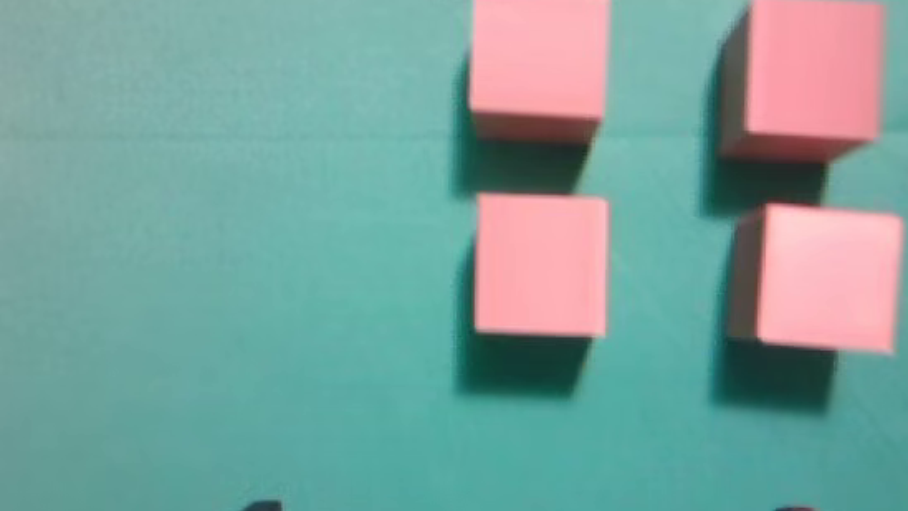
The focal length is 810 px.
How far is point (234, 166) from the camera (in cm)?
21.1
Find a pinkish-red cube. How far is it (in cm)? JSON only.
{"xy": [814, 283], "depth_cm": 18.1}
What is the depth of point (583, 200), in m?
0.180
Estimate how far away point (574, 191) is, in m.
0.211
